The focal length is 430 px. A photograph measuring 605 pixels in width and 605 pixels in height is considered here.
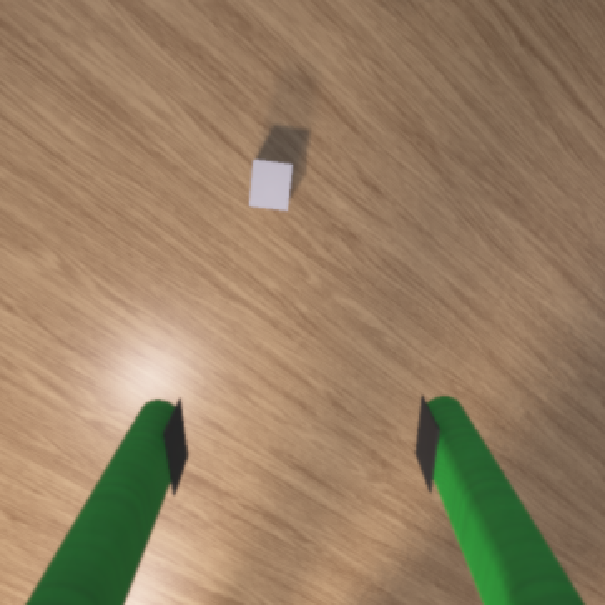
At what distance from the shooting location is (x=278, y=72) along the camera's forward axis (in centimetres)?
37.0

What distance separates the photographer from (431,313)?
0.43 metres

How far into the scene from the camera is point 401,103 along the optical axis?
0.39 meters

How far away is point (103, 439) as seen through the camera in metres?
0.42

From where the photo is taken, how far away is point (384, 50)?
0.38 m

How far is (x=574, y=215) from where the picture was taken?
0.43m

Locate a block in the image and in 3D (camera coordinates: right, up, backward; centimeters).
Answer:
(270, 185), at (-2.6, 9.3, -34.5)

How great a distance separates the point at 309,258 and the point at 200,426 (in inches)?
7.91

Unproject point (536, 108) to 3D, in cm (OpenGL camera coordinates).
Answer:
(21.5, 17.8, -40.4)

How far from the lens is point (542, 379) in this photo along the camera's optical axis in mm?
469

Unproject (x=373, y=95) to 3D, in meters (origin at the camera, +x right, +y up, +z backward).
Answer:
(0.062, 0.181, -0.384)

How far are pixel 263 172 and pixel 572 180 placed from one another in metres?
0.30

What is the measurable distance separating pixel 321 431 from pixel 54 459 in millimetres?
267

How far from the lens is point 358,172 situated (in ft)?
1.30
